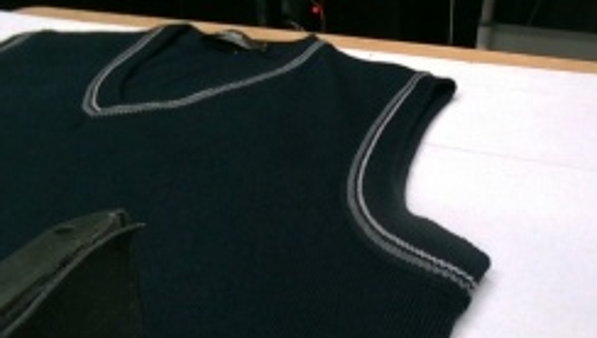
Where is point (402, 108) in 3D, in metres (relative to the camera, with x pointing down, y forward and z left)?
(-0.035, 0.312, -0.062)

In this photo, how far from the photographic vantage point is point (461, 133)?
0.299 m

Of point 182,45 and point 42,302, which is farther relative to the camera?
point 182,45

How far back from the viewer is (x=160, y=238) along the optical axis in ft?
0.715

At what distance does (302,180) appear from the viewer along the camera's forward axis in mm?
252

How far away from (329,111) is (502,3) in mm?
1548

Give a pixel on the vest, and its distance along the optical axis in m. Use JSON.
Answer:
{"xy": [204, 202], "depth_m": 0.240}

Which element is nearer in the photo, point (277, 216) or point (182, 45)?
point (277, 216)

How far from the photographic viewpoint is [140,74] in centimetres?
40.8

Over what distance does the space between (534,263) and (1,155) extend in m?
0.262

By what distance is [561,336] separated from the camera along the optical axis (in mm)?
166

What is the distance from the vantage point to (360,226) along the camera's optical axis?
21.6 cm

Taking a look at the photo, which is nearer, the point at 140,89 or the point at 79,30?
the point at 140,89

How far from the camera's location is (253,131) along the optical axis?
304 mm

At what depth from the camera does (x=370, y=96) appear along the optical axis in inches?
13.22

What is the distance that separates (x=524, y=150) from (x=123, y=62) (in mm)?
298

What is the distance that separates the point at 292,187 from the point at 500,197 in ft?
0.318

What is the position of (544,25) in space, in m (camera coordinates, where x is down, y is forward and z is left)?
(-0.465, 1.691, -0.800)
